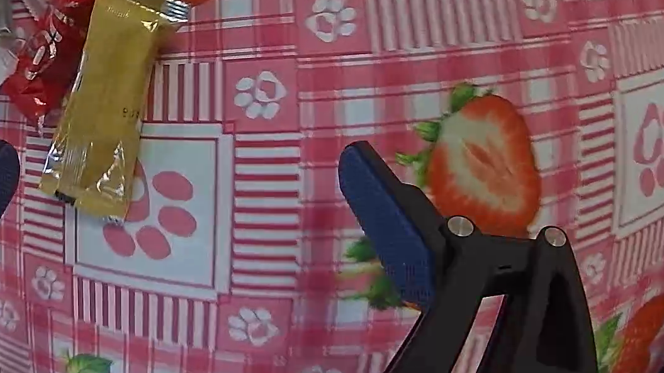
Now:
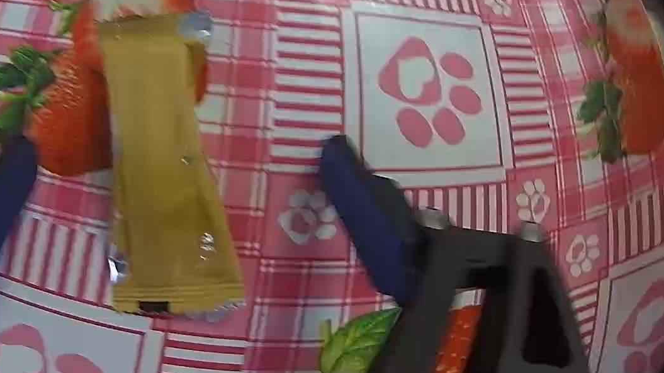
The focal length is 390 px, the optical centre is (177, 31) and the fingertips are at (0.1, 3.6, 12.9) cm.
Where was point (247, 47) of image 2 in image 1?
[563, 154]
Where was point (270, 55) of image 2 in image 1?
[577, 156]
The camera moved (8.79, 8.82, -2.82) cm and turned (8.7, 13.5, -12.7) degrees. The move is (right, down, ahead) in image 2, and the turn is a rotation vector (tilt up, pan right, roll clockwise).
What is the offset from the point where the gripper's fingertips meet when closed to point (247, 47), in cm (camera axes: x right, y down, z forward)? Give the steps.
Match in image 1: (563, 154)
Lens distortion: too large to triangulate
Depth by eye ≈ 13.8 cm
Right of the camera = (x − centre x) × depth / focal length = (247 − 177) × 13.8 / 390 = 2.5 cm
Down from the camera = (y − centre y) × depth / focal length = (47 − 31) × 13.8 / 390 = 0.6 cm
From the fingertips = (right, down, depth) − fingertips = (2.5, 0.6, 13.8) − (0.1, 3.6, 12.9) = (2.4, -3.0, 0.9) cm
Between the fingers? no
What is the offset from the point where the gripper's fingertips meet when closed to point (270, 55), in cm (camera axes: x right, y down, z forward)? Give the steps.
Match in image 1: (577, 156)
Lens distortion: too large to triangulate
Depth by eye ≈ 13.6 cm
Right of the camera = (x − centre x) × depth / focal length = (270 − 177) × 13.6 / 390 = 3.2 cm
Down from the camera = (y − centre y) × depth / focal length = (55 − 31) × 13.6 / 390 = 0.8 cm
From the fingertips = (right, down, depth) − fingertips = (3.2, 0.8, 13.6) − (0.1, 3.6, 12.9) = (3.1, -2.8, 0.7) cm
Between the fingers? no
